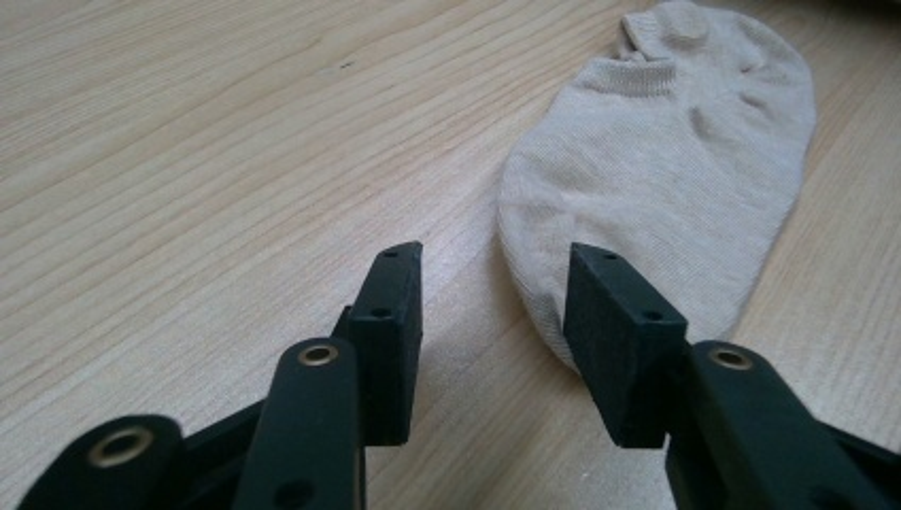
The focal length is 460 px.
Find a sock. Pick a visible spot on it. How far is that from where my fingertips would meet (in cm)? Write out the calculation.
Where the fingertips would meet: at (490, 285), depth ≈ 11.4 cm
Sock: at (655, 168), depth ≈ 15.0 cm
Ahead = object depth - fingertip depth = 15.0 - 11.4 = 3.6 cm
Right of the fingertips ≈ 5.7 cm
Down from the fingertips ≈ -3.6 cm
Straight-line distance = √(ahead² + right² + down²) = √(3.6² + 5.7² + (-3.6)²) = 7.6 cm
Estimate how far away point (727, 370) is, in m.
0.06
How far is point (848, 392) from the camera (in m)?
0.12
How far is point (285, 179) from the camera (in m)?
0.15
